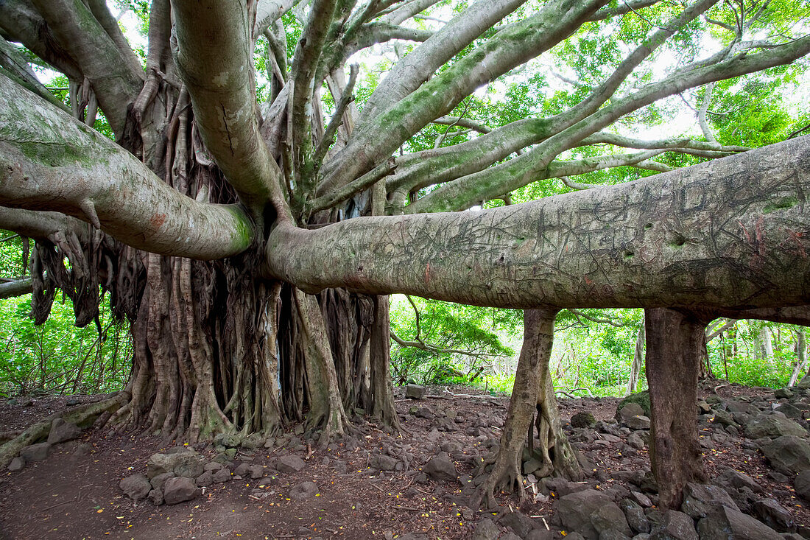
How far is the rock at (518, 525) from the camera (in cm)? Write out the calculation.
Edge pixels: (504, 514), (530, 531)
Real span ≈ 15.5 cm
Apparent span = √((530 - 504)² + (531 - 514)²) = 31 px
Focal length ≈ 430 px
Depth = focal length × real span / apparent span = 430 × 15.5 / 31 = 215.0 cm
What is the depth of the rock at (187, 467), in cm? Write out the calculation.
Edge pixels: (174, 466), (204, 466)
Real span ≈ 19.5 cm
Apparent span = 204 - 174 = 30 px
Depth = focal length × real span / apparent span = 430 × 19.5 / 30 = 279.5 cm
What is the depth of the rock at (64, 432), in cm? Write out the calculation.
Edge pixels: (48, 433), (81, 433)
Real span ≈ 27.0 cm
Apparent span = 81 - 48 = 33 px
Depth = focal length × real span / apparent span = 430 × 27.0 / 33 = 351.8 cm
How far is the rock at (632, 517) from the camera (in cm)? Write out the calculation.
Edge pixels: (627, 498), (643, 533)
Real span ≈ 18.8 cm
Apparent span = √((643 - 627)² + (533 - 498)²) = 38 px
Depth = focal length × real span / apparent span = 430 × 18.8 / 38 = 212.7 cm
